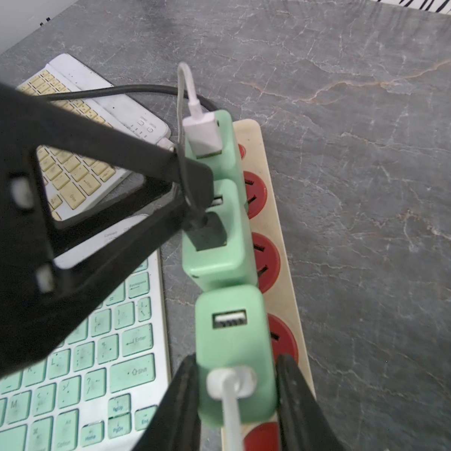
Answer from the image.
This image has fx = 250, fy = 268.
Which way, left or right, should the green charger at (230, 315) be dragged across the image to reach the green-keyed keyboard at (83, 400)?
A: right B: left
Answer:
B
Destination is the green-keyed keyboard at (83, 400). Moving the green charger there: closer to the camera or farther from the camera?
A: farther B: closer
Answer:
A
Assuming the green charger stays put, should the green-keyed keyboard at (83, 400) be carried down or up in the picture to reach it?
A: up B: down
Answer:
A
